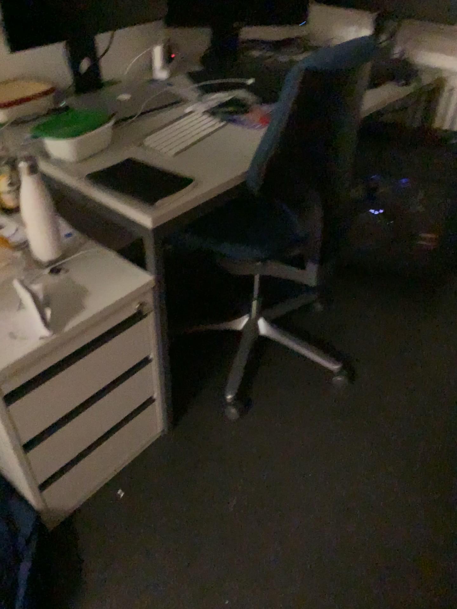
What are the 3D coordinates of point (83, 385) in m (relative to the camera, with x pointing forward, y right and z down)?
(1.18, -0.33, 0.20)

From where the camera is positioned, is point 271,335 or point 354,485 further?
point 271,335

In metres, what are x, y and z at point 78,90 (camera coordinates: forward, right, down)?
(1.57, -0.46, -0.64)

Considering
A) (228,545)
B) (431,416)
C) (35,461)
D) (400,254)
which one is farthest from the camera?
(400,254)

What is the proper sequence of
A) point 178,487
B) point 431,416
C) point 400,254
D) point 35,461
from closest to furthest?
point 35,461, point 178,487, point 431,416, point 400,254

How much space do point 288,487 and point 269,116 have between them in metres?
1.05

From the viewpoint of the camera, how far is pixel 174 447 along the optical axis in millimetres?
1530

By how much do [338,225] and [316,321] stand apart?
572mm

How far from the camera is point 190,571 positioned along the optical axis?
126 cm

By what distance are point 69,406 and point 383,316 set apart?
1.31 m

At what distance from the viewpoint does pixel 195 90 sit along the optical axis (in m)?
1.70

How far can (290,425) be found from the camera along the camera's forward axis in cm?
160

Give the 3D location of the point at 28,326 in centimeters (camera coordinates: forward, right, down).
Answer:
(103, -40, 6)

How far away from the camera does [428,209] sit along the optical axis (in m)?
2.13

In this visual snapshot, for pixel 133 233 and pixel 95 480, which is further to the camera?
pixel 95 480

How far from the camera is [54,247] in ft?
3.79

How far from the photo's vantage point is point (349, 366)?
70.7 inches

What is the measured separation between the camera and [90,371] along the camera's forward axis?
3.85ft

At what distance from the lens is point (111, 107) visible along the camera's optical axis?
147 cm

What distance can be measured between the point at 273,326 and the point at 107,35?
1.17 metres

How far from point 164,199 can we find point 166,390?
0.59 metres

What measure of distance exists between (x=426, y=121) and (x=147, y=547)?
6.24 ft

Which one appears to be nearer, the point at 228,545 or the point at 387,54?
the point at 228,545
